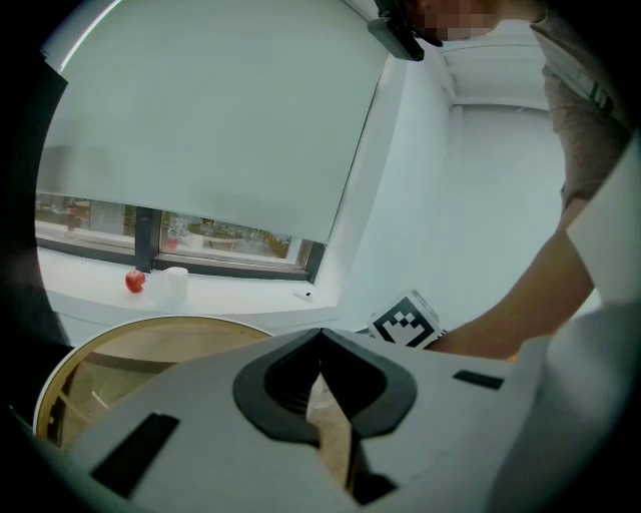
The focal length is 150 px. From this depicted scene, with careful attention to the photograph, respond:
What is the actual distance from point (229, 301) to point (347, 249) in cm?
61.1

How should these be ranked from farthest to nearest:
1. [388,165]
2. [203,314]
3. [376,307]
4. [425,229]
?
[425,229]
[376,307]
[388,165]
[203,314]

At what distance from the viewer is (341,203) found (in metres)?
0.88

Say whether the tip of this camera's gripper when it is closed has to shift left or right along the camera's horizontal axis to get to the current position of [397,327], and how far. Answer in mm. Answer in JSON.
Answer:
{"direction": "right", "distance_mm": 75}

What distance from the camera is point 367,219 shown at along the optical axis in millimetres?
726

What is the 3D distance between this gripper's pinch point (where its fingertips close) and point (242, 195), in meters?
0.63

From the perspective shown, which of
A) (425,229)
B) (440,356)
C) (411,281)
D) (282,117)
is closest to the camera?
(440,356)

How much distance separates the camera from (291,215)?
71.3 centimetres

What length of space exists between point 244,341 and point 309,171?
2.438 feet

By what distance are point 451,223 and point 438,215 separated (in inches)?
6.04

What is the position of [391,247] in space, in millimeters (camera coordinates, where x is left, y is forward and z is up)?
(-447, 916, 50)

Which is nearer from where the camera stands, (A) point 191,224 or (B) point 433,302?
(A) point 191,224

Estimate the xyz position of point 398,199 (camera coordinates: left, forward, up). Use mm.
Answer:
(-454, 808, 330)

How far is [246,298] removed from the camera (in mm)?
604

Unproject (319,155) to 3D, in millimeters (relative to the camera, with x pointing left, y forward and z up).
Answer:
(5, 683, 505)

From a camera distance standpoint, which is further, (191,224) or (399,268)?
(399,268)

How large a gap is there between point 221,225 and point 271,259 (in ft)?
1.31

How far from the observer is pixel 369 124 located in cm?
75.0

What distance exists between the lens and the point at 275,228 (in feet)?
2.25

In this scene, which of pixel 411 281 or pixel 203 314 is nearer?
pixel 203 314

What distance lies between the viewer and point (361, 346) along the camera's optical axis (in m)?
0.07

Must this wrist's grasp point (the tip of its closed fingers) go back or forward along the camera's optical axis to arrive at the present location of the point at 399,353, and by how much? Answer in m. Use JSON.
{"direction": "back", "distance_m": 0.049}

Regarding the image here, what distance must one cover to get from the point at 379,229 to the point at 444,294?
105.3cm

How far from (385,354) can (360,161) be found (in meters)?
0.96

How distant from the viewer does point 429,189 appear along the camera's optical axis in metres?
1.02

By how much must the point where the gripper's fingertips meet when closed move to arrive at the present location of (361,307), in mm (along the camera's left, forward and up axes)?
(-254, 837, -284)

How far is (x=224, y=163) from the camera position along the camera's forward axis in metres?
0.48
